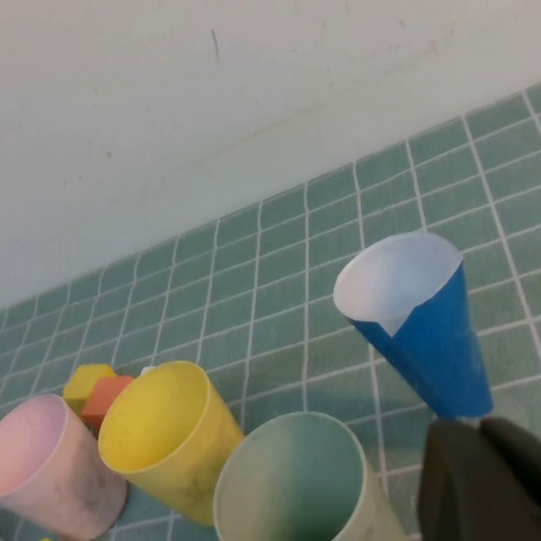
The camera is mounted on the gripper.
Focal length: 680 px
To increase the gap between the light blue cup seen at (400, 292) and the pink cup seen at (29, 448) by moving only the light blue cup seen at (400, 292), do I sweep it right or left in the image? right
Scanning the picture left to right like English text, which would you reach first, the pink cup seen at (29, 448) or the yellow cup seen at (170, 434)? the pink cup
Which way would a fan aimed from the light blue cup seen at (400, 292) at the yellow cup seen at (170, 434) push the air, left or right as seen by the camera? left
